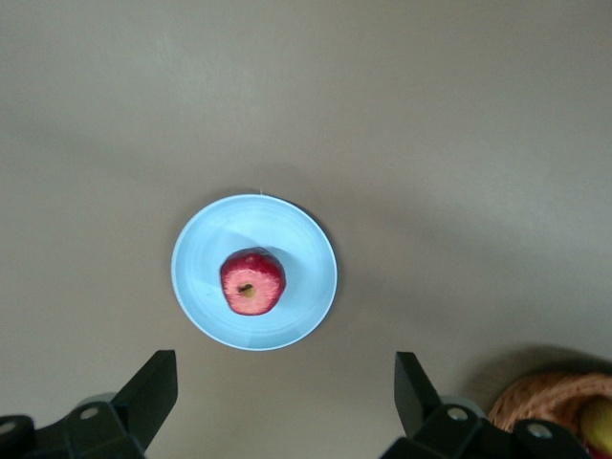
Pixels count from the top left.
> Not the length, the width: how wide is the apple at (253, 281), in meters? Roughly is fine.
It's about 0.07 meters across.
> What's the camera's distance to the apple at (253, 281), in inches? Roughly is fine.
The camera is 15 inches from the apple at (253, 281).
